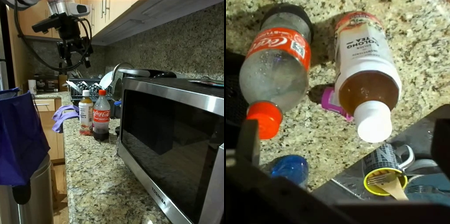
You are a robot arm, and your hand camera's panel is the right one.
What's the 3D distance the bottle at (277, 69) to the spot at pixel (343, 50)?
A) 0.091 meters B) 0.052 meters C) 0.029 meters
A)
So how far is the spot at pixel (441, 69) from the spot at pixel (312, 153)?
A) 0.479 meters B) 0.142 meters C) 0.261 meters
C)
How far off is the spot at pixel (441, 69) from whoever took this picture?
A) 0.322 meters B) 0.494 meters
B)
Can you measure the spot at pixel (303, 23) to the spot at pixel (345, 71)?
A) 0.106 meters B) 0.049 meters C) 0.229 meters D) 0.494 meters
A)
How far does the bottle at (277, 69) lie from the point of view of this shot?
A) 0.178 meters B) 0.301 meters
B)
